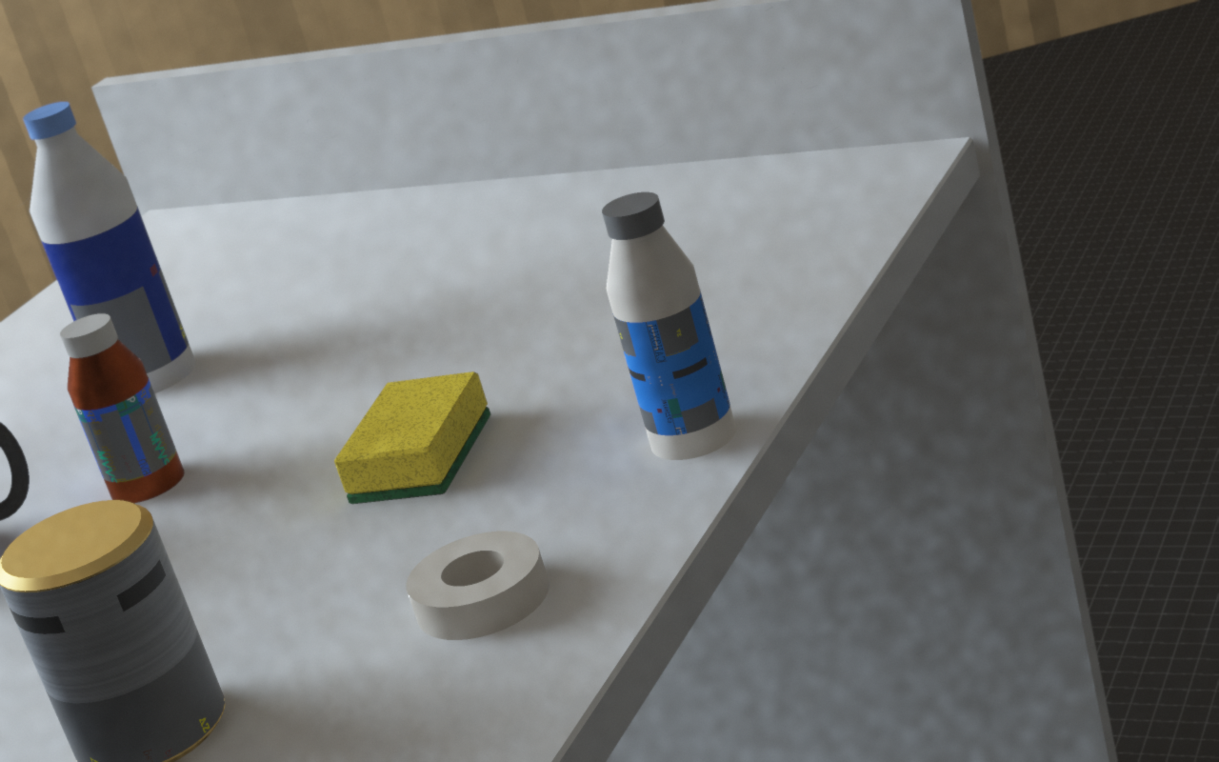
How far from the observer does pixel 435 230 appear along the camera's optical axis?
61.51 inches

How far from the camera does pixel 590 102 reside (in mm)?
1561

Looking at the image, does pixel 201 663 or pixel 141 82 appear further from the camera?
pixel 141 82

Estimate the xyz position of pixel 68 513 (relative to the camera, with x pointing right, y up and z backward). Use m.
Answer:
(-0.253, -0.062, -1.014)

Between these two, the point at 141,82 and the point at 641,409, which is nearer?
the point at 641,409

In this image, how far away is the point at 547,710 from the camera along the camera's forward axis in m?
0.965

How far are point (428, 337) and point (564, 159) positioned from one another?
26.2 centimetres

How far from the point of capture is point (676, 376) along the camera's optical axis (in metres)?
1.124

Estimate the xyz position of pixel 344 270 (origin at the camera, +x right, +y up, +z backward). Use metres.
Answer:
(-0.187, 0.078, -1.535)

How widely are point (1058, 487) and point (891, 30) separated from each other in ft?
1.189

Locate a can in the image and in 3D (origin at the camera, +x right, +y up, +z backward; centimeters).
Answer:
[111, 634], at (-22.2, -11.3, -97.1)

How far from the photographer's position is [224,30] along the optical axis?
3803 millimetres

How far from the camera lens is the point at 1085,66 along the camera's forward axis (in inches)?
147.39

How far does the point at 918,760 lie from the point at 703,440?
0.689m

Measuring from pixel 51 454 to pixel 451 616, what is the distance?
0.443 m

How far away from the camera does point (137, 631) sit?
97.7 centimetres

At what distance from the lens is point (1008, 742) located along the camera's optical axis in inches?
66.77

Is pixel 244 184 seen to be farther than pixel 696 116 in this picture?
Yes

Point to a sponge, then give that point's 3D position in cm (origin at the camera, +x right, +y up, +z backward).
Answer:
[413, 438], at (-10.7, -3.1, -118.4)
